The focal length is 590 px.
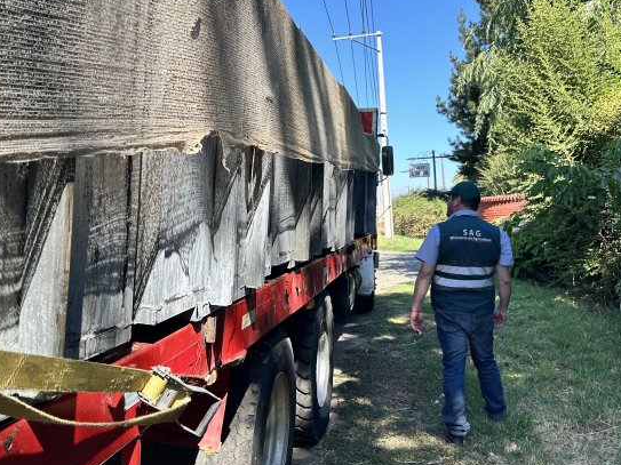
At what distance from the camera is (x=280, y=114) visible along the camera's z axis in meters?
2.72

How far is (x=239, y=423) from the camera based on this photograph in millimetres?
2703

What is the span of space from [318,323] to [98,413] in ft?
9.61

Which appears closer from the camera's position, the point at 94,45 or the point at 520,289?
the point at 94,45

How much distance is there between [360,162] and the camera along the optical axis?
561cm

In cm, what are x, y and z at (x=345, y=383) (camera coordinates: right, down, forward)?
(34, 146, 582)

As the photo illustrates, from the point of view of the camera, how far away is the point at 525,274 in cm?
1130

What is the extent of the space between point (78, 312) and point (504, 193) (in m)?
16.9

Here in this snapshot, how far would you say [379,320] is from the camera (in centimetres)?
879

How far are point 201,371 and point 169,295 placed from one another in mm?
410

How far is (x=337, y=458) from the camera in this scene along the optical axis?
13.6ft

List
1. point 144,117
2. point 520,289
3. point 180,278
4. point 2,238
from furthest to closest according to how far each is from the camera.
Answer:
1. point 520,289
2. point 180,278
3. point 144,117
4. point 2,238

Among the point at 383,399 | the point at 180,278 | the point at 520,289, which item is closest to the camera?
the point at 180,278

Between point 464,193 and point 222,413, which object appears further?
point 464,193

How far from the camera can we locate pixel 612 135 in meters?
9.81

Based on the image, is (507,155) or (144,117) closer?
(144,117)

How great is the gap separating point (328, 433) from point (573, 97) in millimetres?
8700

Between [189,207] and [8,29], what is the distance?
912mm

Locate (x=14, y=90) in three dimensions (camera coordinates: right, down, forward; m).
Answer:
(-0.54, -0.26, 1.04)

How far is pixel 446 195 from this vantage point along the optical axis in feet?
16.3

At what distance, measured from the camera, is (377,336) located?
7748 millimetres

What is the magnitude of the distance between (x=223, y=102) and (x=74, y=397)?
1.06 metres

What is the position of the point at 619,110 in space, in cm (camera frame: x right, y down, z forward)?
(497, -198, 988)
